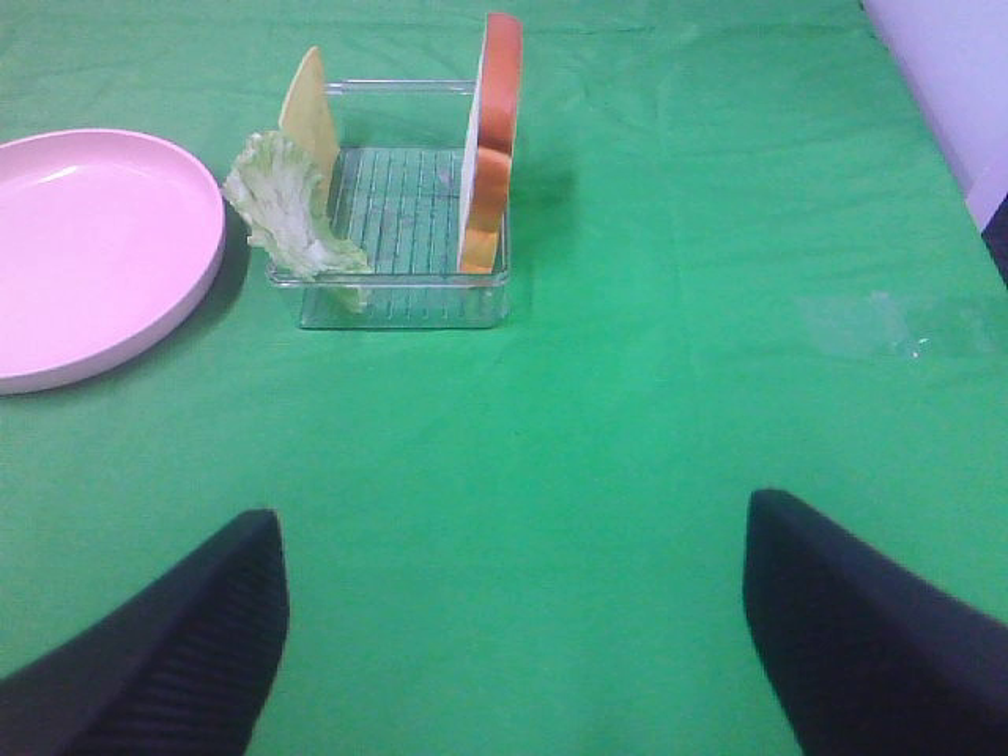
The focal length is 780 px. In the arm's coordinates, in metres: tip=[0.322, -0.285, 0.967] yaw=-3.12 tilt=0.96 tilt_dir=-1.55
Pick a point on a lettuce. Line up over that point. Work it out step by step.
Lettuce: pixel (292, 213)
Spot straight below the gripper: below the picture
Offset right in the picture ≈ -0.110 m
Offset up in the picture ≈ 0.266 m
Picture right, in the arm's axes = (cos(yaw), sin(yaw)) = (cos(-3.12), sin(-3.12)) = (-1.000, -0.022)
Picture up, in the arm's axes = (-sin(yaw), cos(yaw)) = (0.022, -1.000)
Move = offset right * picture right + offset up * picture up = -0.110 * (-1.000, -0.022) + 0.266 * (0.022, -1.000) = (0.116, -0.264) m
Goal = tip + move = (0.322, -0.285) + (0.116, -0.264) = (0.438, -0.549) m
Distance to move = sqrt(0.116^2 + (-0.264)^2) = 0.288 m
Lined up before the move (within 0.02 m)? 0.288 >= 0.02, so no
